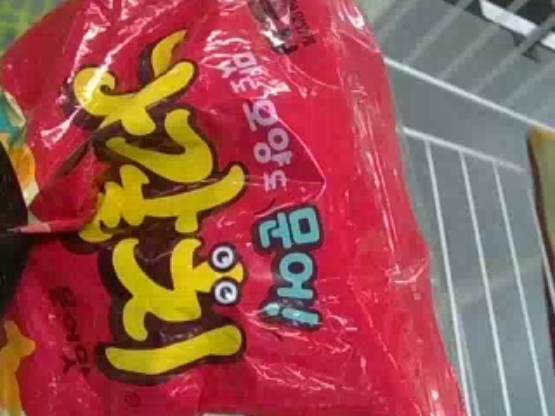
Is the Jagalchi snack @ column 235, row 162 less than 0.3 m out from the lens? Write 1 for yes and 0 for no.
1
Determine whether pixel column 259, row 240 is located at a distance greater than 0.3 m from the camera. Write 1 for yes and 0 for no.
0
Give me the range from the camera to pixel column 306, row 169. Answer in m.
approximately 0.168 m
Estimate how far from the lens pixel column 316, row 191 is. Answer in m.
approximately 0.169 m
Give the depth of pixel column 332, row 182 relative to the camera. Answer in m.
approximately 0.169 m
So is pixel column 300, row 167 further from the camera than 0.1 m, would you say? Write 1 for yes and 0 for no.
1
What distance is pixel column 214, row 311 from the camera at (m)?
approximately 0.172 m
